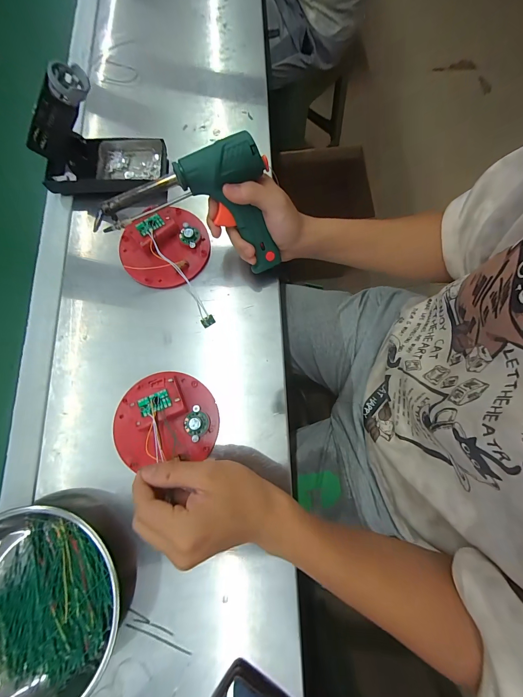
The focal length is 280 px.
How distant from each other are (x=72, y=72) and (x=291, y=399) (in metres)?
0.791

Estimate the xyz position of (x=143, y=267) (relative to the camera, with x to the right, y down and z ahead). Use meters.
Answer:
(-0.158, -0.109, 0.373)

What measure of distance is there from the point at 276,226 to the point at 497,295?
0.757ft

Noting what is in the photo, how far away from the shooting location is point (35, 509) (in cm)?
29.1

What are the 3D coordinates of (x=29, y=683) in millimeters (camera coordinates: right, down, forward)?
(-228, 330, 274)

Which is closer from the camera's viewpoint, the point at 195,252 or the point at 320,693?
the point at 195,252

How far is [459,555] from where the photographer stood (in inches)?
10.18

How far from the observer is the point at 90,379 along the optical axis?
1.158ft

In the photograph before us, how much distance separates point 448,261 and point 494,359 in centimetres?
16.7

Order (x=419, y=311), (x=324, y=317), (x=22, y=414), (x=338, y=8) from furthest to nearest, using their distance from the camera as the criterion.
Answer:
(x=338, y=8) > (x=324, y=317) > (x=419, y=311) > (x=22, y=414)

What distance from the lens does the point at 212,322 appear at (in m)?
0.367

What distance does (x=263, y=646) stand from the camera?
0.293 meters

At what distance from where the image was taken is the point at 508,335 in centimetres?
23.8

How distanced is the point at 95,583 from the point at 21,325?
1043mm

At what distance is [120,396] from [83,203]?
0.308 m

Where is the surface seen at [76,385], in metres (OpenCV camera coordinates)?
(-0.233, 0.047, 0.352)

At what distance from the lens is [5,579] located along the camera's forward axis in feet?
0.999

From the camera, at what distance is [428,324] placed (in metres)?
0.382

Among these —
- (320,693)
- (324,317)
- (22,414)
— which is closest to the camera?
(22,414)

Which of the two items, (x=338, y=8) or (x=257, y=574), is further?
(x=338, y=8)

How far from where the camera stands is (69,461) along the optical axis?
331 millimetres

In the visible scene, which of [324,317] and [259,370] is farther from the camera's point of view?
[324,317]

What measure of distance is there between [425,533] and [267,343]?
0.995ft
